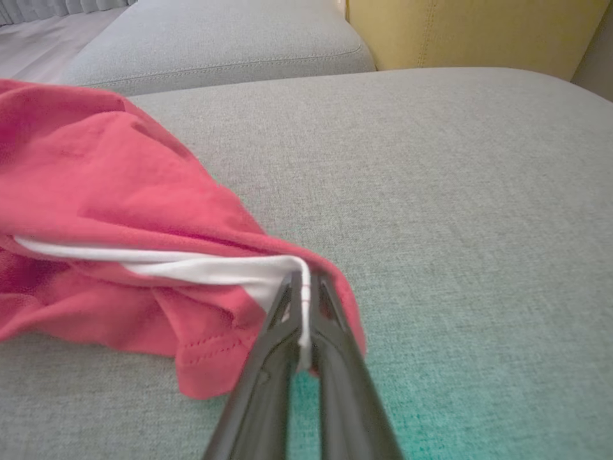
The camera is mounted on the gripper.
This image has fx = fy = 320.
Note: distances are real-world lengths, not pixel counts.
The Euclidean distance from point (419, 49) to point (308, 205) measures 448 millimeters.
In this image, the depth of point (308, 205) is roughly 177 millimeters.
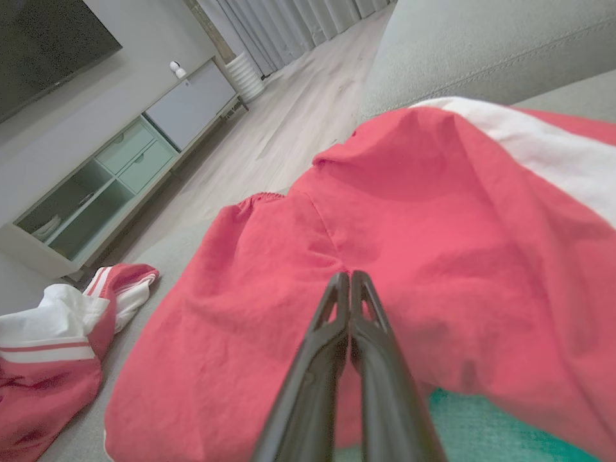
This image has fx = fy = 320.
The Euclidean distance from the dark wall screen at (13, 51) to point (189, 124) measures 984 millimeters.
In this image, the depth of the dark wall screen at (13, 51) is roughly 1955 millimeters.
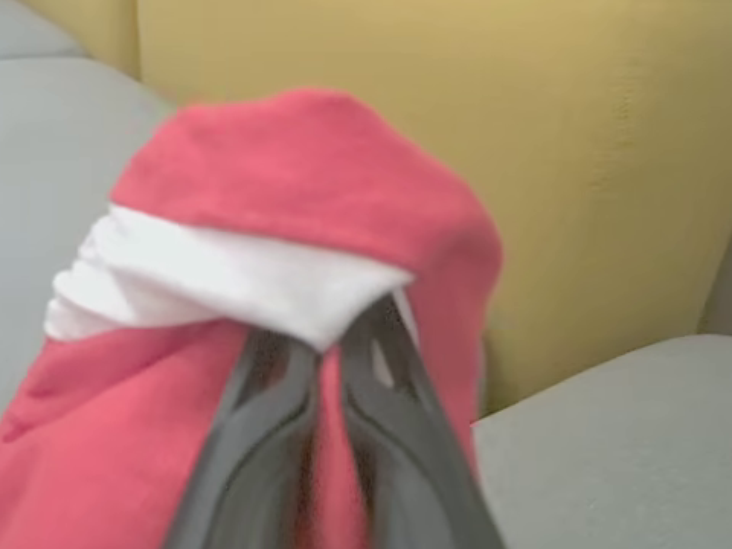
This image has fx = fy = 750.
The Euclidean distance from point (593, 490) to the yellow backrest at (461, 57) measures 475 millimeters.
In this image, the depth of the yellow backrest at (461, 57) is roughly 793 millimeters.
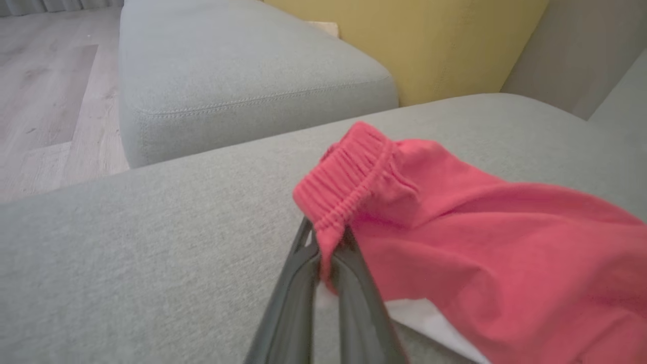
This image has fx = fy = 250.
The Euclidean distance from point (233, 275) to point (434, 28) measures 605 millimeters.
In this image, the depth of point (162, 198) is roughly 187 millimeters.
